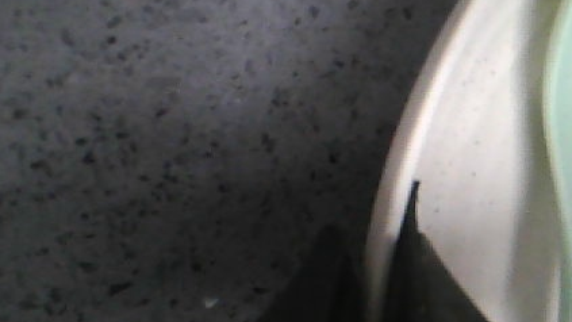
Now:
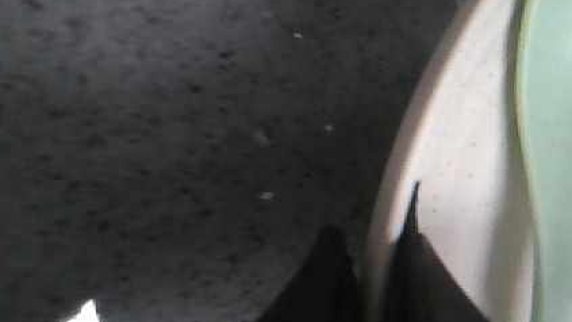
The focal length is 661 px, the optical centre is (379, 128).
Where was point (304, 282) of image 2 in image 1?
on the gripper
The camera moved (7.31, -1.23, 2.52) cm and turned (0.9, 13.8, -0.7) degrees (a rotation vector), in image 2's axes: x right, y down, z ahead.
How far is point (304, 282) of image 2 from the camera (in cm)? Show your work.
Match in image 1: it moves with the camera, so can't triangulate
Depth by eye ~ 10.0 cm
